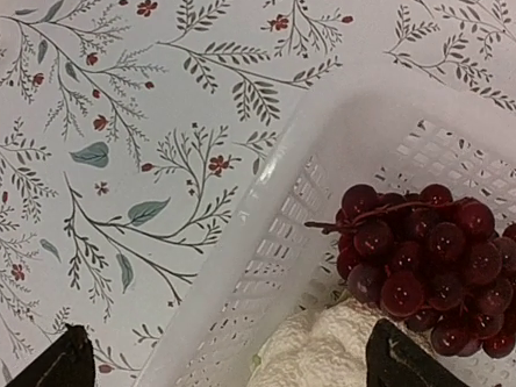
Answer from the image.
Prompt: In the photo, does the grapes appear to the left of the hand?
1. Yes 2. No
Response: 2

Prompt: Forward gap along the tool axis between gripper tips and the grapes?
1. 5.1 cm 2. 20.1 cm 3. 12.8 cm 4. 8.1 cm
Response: 1

